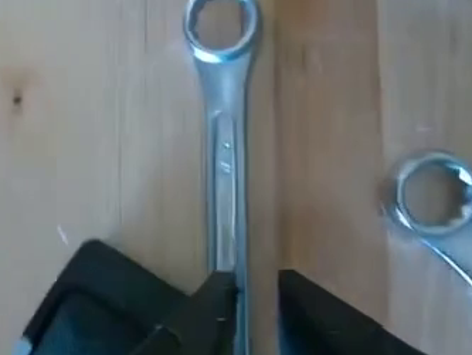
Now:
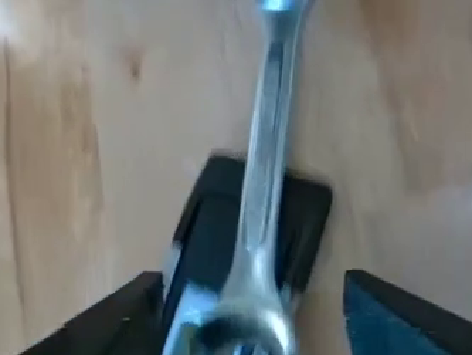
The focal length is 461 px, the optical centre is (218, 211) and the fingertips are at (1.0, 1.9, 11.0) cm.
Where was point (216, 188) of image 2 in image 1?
[86, 282]
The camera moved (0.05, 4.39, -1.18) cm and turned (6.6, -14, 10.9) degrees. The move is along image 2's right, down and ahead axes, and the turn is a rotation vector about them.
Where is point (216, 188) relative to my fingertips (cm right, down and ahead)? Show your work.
Match in image 1: (86, 282)
Lens distortion: small
Without the rotation = (86, 282) rotated by (-6.6, 14, -10.9) degrees = (220, 347)
Parallax in y = 347 - 188 = 159 px
Pixels from centre = 347 - 211 = 136 px
Depth = (focal length * move down - pixels from centre * move ahead) / parallax = (461 * 4.39 - 136 * (-1.18)) / 159 = (2023.79 - (-160.48)) / 159 = 2184.27 / 159 = 13.7 cm
Right of the camera = (x - centre x) * depth / focal length = (216 - 218) * 13.7 / 461 = -0.1 cm
Down from the camera = (y - centre y) * depth / focal length = (188 - 211) * 13.7 / 461 = -0.7 cm
Offset = (right, down, depth) - fingertips = (-0.1, -0.7, 13.7) - (1.0, 1.9, 11.0) = (-1.1, -2.6, 2.7) cm
Between the fingers? no
